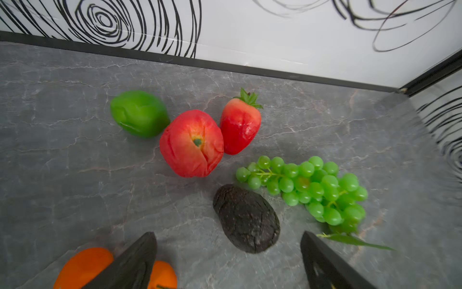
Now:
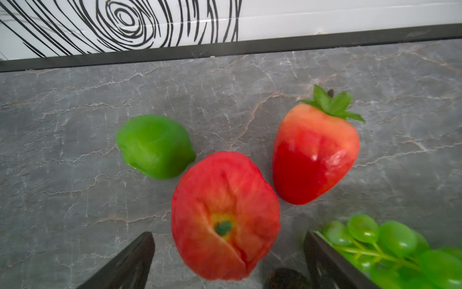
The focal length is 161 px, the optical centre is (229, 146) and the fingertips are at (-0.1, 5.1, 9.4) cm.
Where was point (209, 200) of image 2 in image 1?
[191, 127]
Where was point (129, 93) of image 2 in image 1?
[107, 78]
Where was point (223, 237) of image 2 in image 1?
[197, 146]
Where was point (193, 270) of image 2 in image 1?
[179, 166]
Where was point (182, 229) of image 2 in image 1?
[175, 141]
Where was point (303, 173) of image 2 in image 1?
[235, 133]
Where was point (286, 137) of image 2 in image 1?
[226, 112]
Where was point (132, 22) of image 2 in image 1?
[110, 25]
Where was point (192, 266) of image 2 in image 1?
[180, 161]
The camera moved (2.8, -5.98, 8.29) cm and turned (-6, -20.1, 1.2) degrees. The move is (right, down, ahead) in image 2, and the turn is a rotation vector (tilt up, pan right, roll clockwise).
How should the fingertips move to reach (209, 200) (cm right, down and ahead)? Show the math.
Match in image 1: (191, 127)
Lens distortion: small
With the camera's turn undone = (191, 127) rotated by (6, 20.1, -1.2) degrees = (248, 110)
Disparity in y = 110 - 200 = -90 px
Pixels from centre = 110 - 146 = -36 px
Depth = (focal length * move down - pixels from centre * move ahead) / disparity = (161 * (-5.98) - (-36) * 8.29) / (-90) = (-962.78 - (-298.44)) / (-90) = -664.34 / (-90) = 7.4 cm
Right of the camera ~ -0.9 cm
Down from the camera ~ 2.3 cm
Offset = (right, down, depth) - fingertips = (-0.9, 2.3, 7.4) - (-0.1, 5.1, 9.4) = (-0.8, -2.8, -2.0) cm
Between the fingers? no
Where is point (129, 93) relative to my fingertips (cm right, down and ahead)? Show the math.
Match in image 1: (107, 78)
Lens distortion: small
With the camera's turn undone = (107, 78) rotated by (6, 20.1, -1.2) degrees = (175, 73)
Disparity in x = 175 - 129 = 46 px
Pixels from centre = 175 - 229 = -54 px
Depth = (focal length * move right - pixels from centre * move ahead) / disparity = (161 * 2.8 - (-54) * 8.29) / 46 = (450.8 - (-447.66)) / 46 = 898.46 / 46 = 19.5 cm
Right of the camera ~ -12.1 cm
Down from the camera ~ -6.0 cm
Offset = (right, down, depth) - fingertips = (-12.1, -6.0, 19.5) - (-0.1, 5.1, 9.4) = (-12.0, -11.1, 10.1) cm
Between the fingers? no
